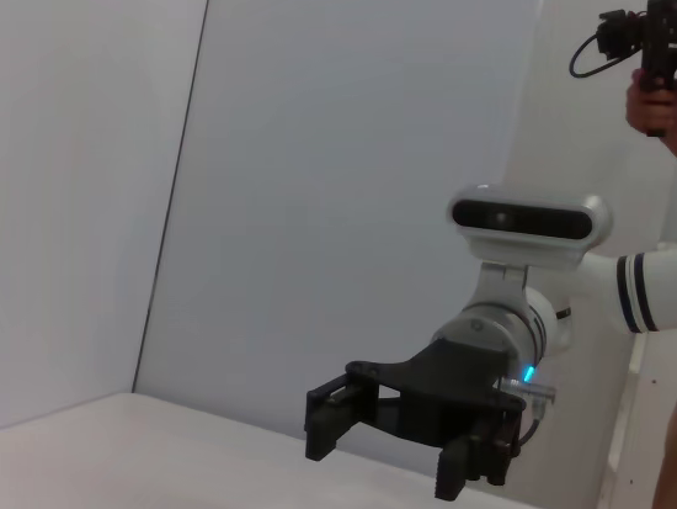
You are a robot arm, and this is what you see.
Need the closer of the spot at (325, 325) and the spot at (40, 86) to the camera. spot at (40, 86)
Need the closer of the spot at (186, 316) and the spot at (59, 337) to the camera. spot at (59, 337)
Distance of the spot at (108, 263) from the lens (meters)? 0.78
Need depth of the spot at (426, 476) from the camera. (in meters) 0.81
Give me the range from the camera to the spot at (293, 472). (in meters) 0.73
